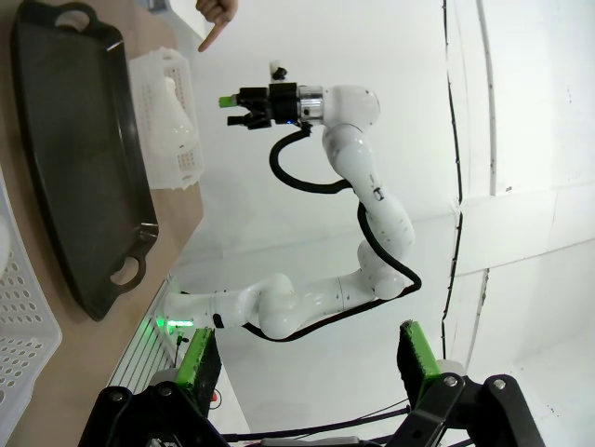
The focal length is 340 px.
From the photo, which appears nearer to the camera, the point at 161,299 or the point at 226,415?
the point at 161,299

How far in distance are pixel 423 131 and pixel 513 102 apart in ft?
2.11

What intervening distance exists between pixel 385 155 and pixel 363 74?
44.6cm

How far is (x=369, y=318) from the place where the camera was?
213.6 cm

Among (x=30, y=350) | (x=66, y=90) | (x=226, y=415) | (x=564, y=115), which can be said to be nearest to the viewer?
(x=30, y=350)

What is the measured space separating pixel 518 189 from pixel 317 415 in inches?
90.58

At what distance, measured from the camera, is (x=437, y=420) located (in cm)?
8.2

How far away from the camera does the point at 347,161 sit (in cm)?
69.4

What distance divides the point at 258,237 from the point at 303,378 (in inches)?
45.56

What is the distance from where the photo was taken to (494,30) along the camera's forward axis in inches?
56.19

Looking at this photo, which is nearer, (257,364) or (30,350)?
(30,350)

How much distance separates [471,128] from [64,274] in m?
1.93

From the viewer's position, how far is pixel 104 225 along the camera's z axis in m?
0.44

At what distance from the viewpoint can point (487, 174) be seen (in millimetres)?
1778

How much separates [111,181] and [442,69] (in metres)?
1.67

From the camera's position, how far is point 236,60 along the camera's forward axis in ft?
4.92

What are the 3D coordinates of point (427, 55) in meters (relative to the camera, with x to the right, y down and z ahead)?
(0.668, -0.887, 1.493)

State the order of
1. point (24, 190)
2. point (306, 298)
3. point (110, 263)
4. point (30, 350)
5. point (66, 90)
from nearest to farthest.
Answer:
point (30, 350) → point (24, 190) → point (66, 90) → point (110, 263) → point (306, 298)

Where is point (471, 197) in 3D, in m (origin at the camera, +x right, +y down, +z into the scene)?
(1.045, -0.180, 1.834)

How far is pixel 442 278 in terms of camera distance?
6.730 feet

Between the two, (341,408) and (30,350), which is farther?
(341,408)

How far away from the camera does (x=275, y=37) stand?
1457 mm

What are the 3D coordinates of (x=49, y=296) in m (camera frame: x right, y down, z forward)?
(-0.274, 0.076, 0.297)
